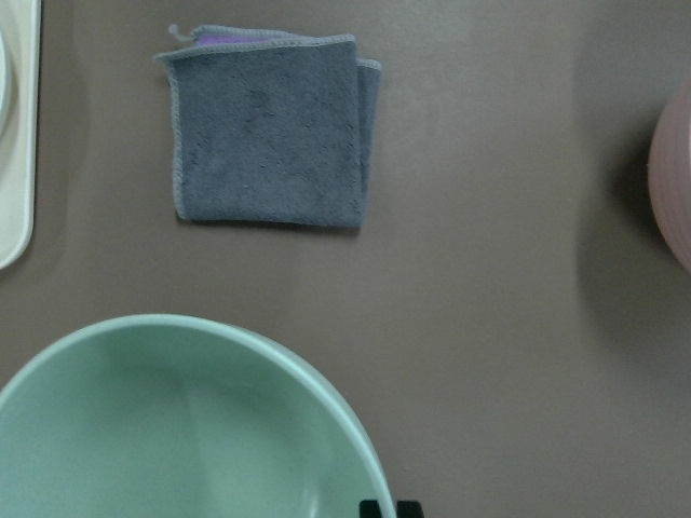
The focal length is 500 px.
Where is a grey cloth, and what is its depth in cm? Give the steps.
Pixel: (271, 130)
Endpoints: (172, 122), (371, 132)
Apparent size = √((371 - 172)² + (132 - 122)²) = 199 px
Real size ≈ 12.9 cm
Distance from the camera = focal length · real size / apparent size = 500 · 12.9 / 199 = 32.4 cm
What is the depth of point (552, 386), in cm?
32.7
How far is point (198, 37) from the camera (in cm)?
32.0
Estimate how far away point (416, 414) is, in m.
0.327
